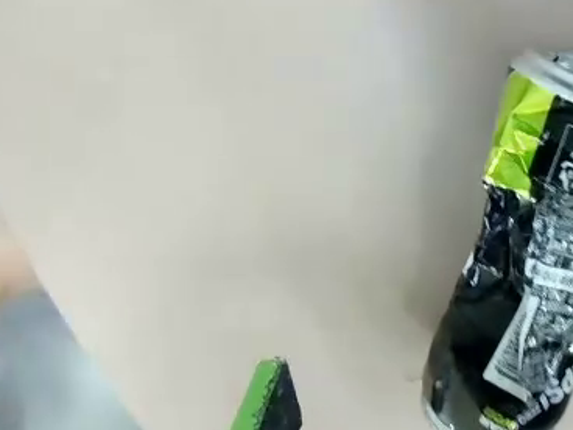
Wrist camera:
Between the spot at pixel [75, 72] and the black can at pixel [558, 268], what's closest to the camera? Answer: The black can at pixel [558, 268], I think.
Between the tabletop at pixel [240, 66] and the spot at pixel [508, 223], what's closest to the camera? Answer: The spot at pixel [508, 223], I think.
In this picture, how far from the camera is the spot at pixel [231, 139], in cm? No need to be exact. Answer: Estimated at 22 cm.
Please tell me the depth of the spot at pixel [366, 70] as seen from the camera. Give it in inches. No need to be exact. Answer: 8 in or so.
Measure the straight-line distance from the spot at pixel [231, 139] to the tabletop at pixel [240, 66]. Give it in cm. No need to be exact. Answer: roughly 3 cm
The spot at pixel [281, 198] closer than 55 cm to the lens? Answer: yep
